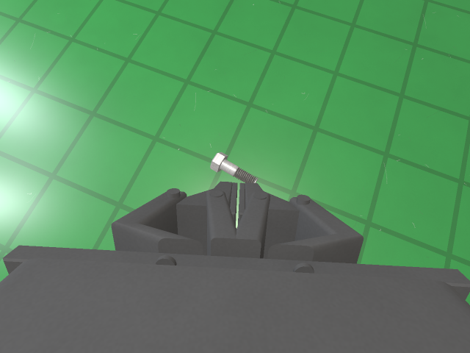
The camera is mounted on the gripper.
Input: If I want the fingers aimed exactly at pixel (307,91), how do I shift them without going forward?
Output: Right 2.1 inches and up 1.5 inches.
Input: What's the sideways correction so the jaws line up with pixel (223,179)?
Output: Left 0.5 inches.
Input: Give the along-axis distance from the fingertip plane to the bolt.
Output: 2.5 inches.
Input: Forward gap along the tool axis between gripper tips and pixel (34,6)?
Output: 6.4 inches.
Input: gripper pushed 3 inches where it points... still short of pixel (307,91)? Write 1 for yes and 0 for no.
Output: 1
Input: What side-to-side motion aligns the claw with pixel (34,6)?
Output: Left 7.3 inches.
